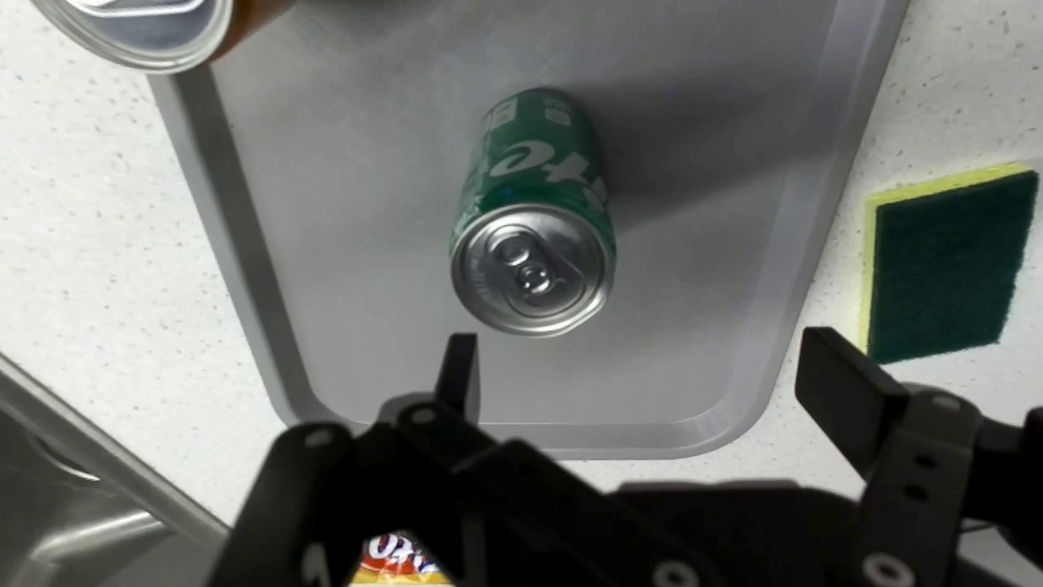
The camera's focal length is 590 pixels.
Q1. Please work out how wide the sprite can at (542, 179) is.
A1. 4.9 cm

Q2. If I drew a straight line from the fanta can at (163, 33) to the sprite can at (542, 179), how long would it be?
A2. 11.0 cm

